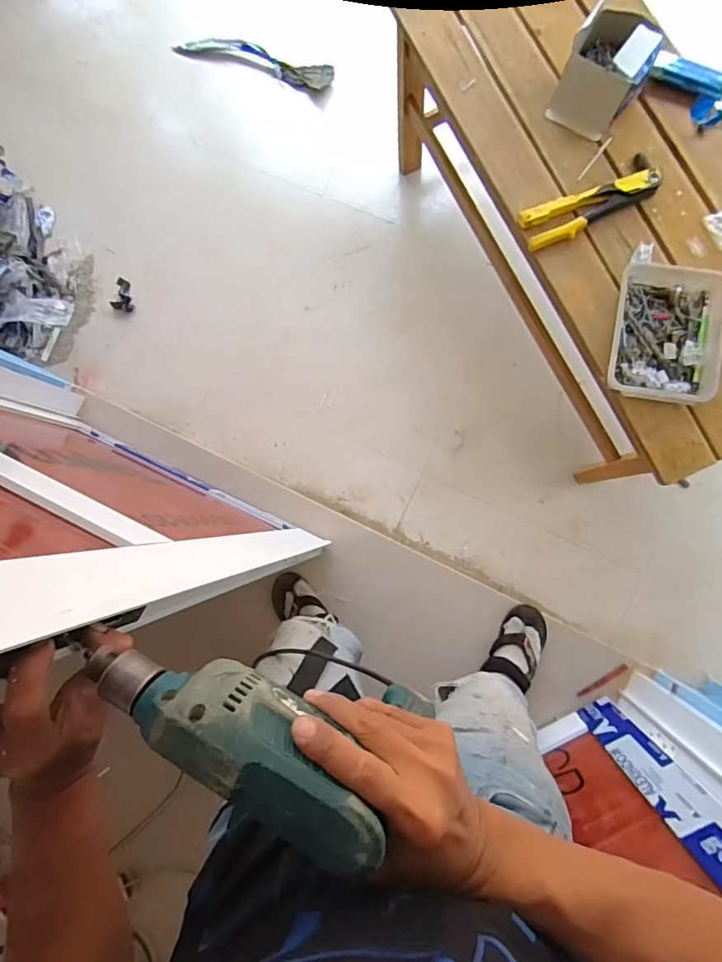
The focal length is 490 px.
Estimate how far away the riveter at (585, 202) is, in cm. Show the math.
Endpoints: (527, 244), (662, 177)
Real size ~ 26.8 cm
Apparent size = sqrt((662 - 527)**2 + (244 - 177)**2) = 151 px
Distance = focal length * real size / apparent size = 490 * 26.8 / 151 = 87.0 cm
